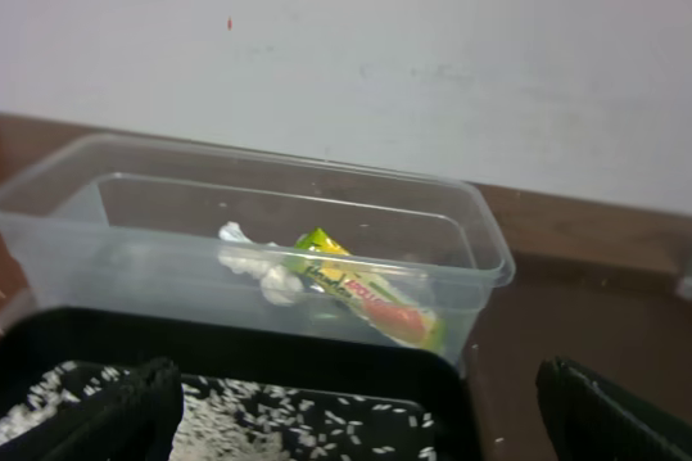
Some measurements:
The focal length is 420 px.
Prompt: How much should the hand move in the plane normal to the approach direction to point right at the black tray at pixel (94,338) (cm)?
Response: The gripper should go 17.0 cm to the left and 10.8 cm down.

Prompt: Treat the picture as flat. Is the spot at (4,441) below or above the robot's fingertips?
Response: In the picture, the spot at (4,441) is below the robot's fingertips.

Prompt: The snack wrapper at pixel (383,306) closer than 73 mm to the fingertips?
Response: No.

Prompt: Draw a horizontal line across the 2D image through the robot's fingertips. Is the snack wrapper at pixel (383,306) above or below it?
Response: In the 2D image, the snack wrapper at pixel (383,306) is above the robot's fingertips.

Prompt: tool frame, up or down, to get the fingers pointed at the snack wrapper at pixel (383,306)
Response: You'd move down.

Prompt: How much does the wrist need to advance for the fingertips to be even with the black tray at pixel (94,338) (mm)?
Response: Estimated 139 mm.

